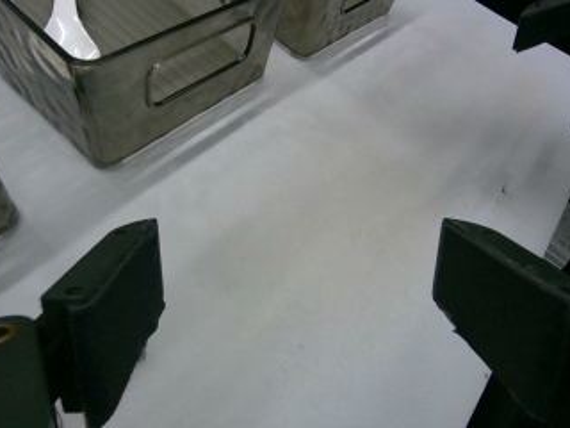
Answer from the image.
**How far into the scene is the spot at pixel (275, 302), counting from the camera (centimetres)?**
I'd estimate 21 centimetres.

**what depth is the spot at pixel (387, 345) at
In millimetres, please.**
213 millimetres, roughly.

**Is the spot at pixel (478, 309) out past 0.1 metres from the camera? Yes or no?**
no

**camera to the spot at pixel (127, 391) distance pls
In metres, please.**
Close to 0.17 metres.

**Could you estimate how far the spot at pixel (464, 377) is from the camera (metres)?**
The depth is 0.21 metres.

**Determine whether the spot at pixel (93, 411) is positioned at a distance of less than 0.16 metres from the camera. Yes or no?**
yes

